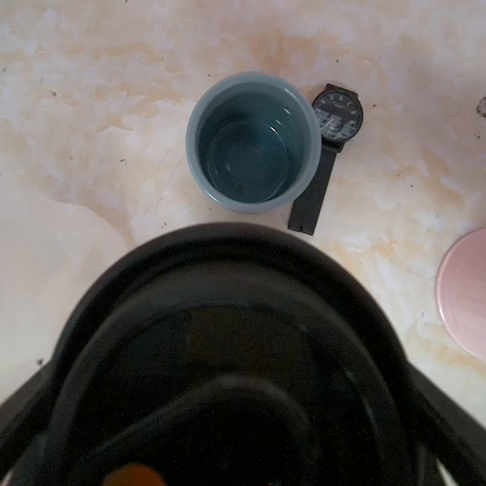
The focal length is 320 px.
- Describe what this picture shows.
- A grey-blue cup sits beside a black watch on a pale marbled surface, with part of a pink round object at the right and a large black device filling the lower part of the view.
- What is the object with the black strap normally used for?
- Telling the time.
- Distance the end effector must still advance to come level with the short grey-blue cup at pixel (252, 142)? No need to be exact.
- 17 centimetres.
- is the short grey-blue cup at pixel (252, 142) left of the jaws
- Nope.
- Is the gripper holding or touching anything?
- No object can be seen held or touched by the gripper.
